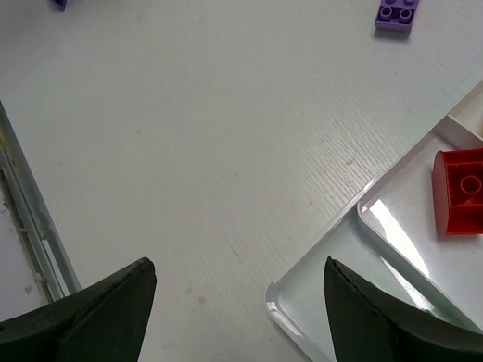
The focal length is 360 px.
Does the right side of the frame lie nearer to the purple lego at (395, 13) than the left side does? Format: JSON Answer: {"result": "yes"}
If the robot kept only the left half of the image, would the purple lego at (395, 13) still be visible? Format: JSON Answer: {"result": "no"}
